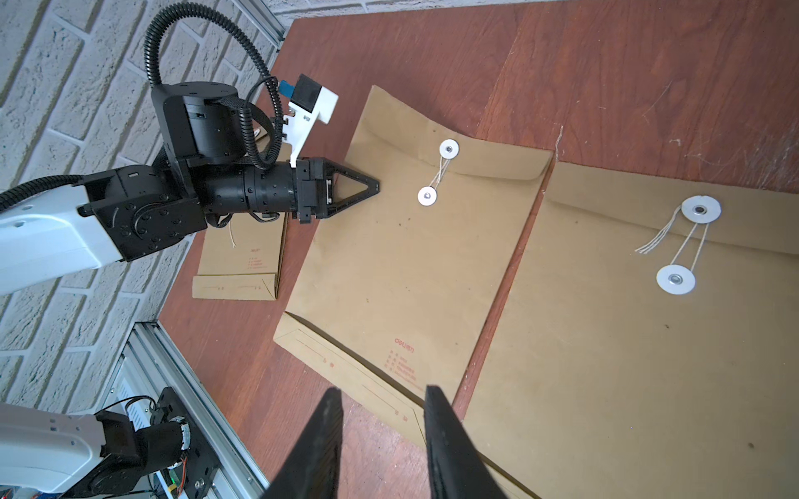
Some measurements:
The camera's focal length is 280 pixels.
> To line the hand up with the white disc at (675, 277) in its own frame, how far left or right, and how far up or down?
right 24.5 cm; down 4.2 cm
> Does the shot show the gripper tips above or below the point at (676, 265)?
below
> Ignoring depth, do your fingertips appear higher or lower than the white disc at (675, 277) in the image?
lower
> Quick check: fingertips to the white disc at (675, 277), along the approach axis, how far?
approx. 14.1 cm
